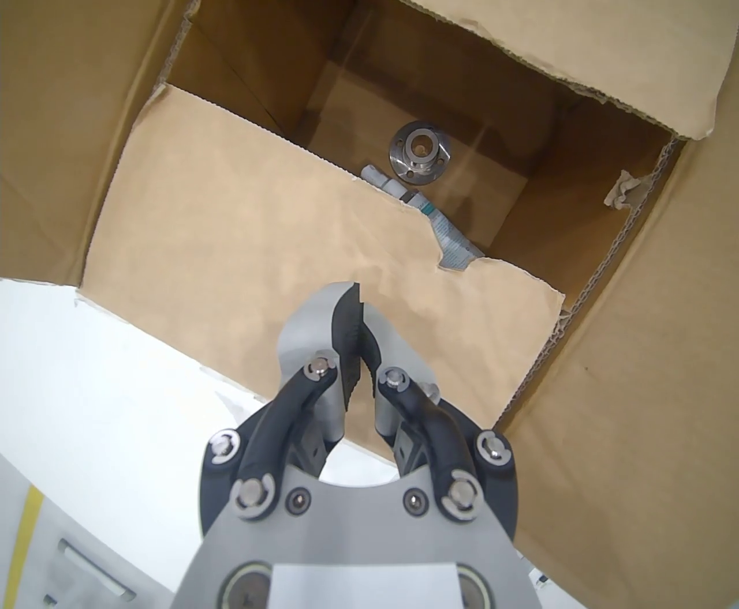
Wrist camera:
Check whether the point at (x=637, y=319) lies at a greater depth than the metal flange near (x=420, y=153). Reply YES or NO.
NO
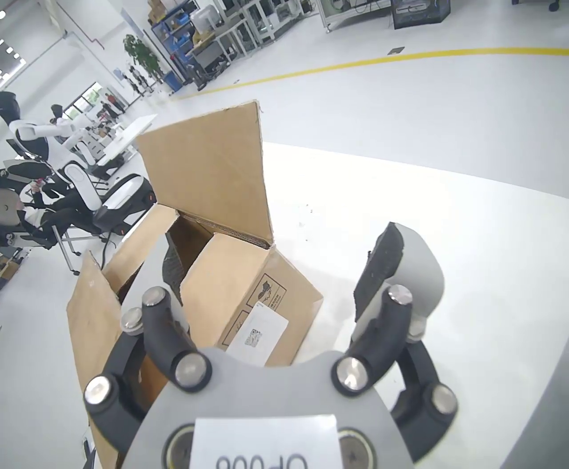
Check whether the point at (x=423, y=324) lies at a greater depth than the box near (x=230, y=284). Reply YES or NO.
NO
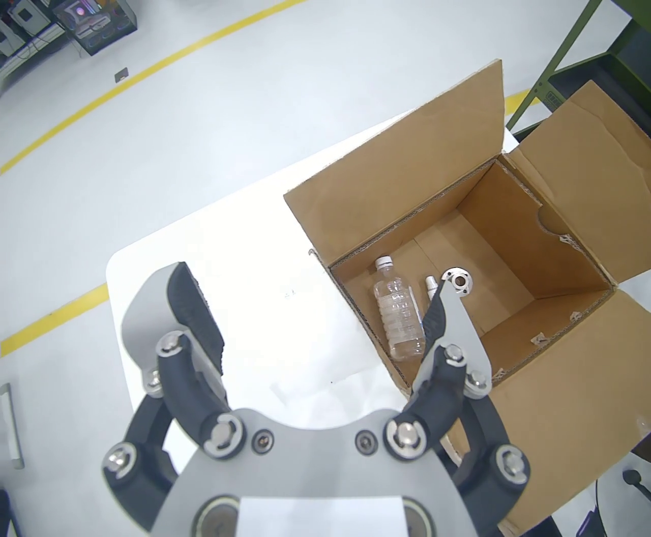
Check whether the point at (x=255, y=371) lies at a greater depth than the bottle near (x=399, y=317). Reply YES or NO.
YES
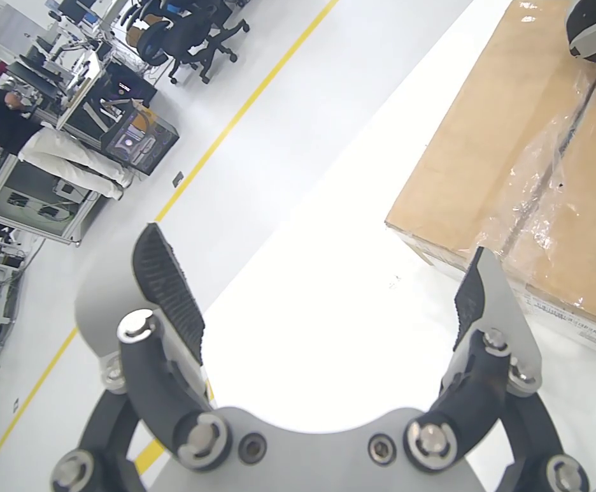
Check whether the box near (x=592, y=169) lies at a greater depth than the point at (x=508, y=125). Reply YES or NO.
NO
